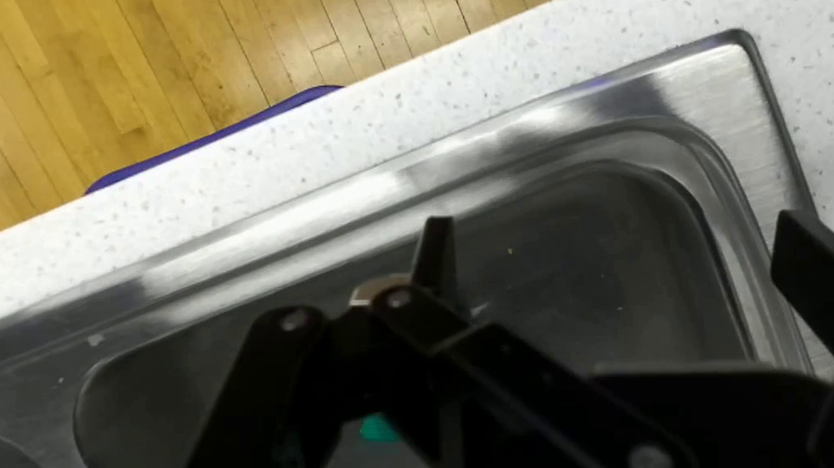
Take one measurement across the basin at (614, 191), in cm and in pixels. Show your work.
True size ≈ 40.2 cm
Opposite edges: (12, 315), (809, 195)
Size in the image = sqrt((809 - 12)^2 + (315 - 195)^2) = 806 px
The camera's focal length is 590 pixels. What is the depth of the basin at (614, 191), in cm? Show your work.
Distance from the camera = focal length * true size / size in the image = 590 * 40.2 / 806 = 29.4 cm
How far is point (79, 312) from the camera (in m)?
0.300
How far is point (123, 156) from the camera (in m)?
1.178
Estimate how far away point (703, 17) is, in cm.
27.1
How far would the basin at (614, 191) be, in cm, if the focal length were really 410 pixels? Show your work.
Distance from the camera = focal length * true size / size in the image = 410 * 40.2 / 806 = 20.4 cm
